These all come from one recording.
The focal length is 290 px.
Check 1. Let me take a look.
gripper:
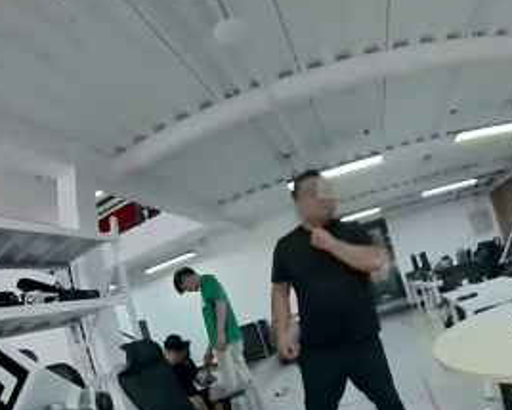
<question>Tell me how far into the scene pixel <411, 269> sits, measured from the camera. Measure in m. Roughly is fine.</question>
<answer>4.5</answer>
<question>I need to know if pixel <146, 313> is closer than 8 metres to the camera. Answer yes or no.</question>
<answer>Yes.</answer>
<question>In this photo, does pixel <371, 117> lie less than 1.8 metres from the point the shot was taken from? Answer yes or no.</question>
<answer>No.</answer>
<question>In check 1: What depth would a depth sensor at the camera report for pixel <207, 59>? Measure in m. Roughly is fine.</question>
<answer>2.2</answer>
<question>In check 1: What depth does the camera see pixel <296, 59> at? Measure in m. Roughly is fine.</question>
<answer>2.4</answer>
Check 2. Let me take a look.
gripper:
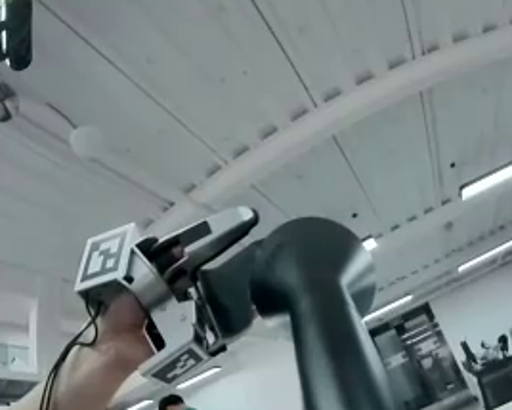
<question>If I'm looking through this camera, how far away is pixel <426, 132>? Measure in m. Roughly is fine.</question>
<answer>2.2</answer>
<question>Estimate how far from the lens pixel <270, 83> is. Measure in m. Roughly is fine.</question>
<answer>1.8</answer>
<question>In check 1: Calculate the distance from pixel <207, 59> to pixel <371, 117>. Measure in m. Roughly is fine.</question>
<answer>1.9</answer>
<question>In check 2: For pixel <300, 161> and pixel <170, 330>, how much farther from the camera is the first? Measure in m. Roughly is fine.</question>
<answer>2.1</answer>
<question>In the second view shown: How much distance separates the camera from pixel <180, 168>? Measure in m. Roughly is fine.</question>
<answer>2.2</answer>
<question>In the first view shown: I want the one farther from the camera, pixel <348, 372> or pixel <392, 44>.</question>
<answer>pixel <392, 44></answer>
